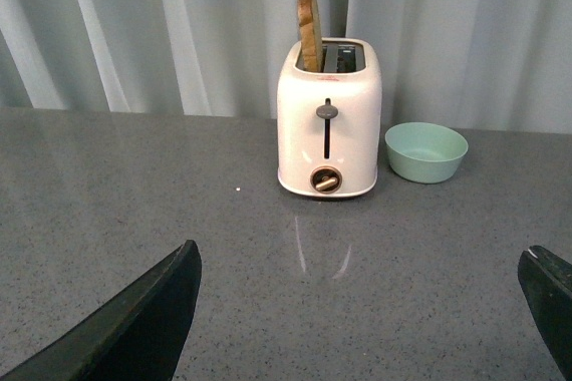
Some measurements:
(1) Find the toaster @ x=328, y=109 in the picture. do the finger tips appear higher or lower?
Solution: lower
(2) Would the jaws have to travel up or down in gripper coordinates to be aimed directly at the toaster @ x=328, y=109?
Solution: down
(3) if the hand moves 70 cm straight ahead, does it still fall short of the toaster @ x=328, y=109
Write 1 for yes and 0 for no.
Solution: 0
